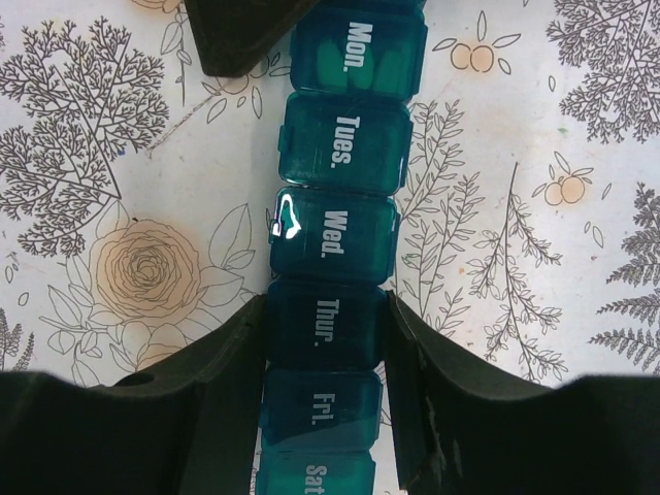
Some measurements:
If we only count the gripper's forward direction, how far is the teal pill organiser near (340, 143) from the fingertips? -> Looks like 0.024m.
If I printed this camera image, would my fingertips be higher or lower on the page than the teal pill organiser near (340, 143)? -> The fingertips are lower in the camera image.
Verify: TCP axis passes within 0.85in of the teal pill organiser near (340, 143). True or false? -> false
